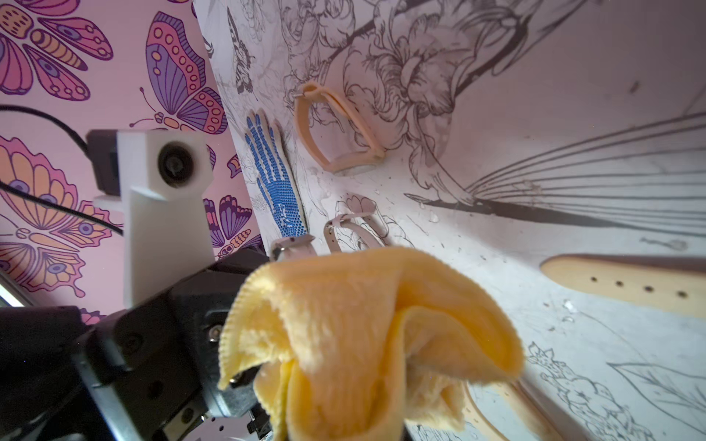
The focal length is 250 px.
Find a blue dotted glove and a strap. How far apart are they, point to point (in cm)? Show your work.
Blue dotted glove: at (280, 193), depth ≈ 32.9 cm
Strap: at (354, 162), depth ≈ 15.3 cm
Gap across the image ≈ 9.2 cm
Depth gap = 32.9 - 15.3 = 17.6 cm
Distance = sqrt(gap across the image^2 + depth gap^2) = sqrt(9.2^2 + 17.6^2) = 19.9 cm
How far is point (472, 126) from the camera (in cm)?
11.4
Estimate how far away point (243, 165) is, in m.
0.455
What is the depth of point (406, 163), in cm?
15.3
